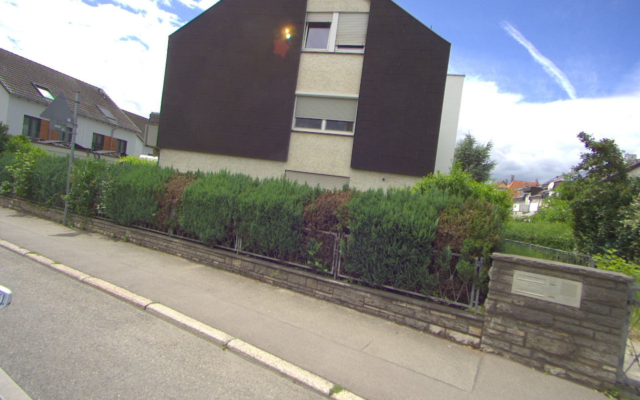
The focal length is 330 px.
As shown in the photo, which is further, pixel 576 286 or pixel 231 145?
pixel 231 145

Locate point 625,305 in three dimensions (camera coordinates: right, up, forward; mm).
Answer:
(3034, -923, 3280)

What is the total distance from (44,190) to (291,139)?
7691 mm

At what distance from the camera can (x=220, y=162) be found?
493 inches

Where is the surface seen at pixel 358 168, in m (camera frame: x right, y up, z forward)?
(1.28, 1.33, 11.25)

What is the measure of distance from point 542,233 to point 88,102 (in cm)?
3965

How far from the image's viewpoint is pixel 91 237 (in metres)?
7.87

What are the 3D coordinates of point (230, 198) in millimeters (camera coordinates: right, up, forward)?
(-1751, 202, 6317)

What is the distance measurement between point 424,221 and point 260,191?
3.02m

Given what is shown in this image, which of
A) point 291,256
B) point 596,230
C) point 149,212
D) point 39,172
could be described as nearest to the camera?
point 291,256

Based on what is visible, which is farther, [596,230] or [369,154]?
[596,230]

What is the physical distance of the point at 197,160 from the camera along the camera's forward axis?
41.7 feet

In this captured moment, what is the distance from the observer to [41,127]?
27.1 m

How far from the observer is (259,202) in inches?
231

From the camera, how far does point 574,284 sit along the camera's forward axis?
11.5ft

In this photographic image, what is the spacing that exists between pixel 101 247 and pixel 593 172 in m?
15.0

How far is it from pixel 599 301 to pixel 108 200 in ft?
31.1

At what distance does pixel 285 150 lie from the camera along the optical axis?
11.8 meters

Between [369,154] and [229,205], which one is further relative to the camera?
[369,154]

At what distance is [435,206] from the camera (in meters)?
4.63

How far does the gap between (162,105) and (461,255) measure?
12.6 m

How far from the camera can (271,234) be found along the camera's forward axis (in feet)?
18.6

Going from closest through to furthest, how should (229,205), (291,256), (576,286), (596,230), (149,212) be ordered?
(576,286) < (291,256) < (229,205) < (149,212) < (596,230)
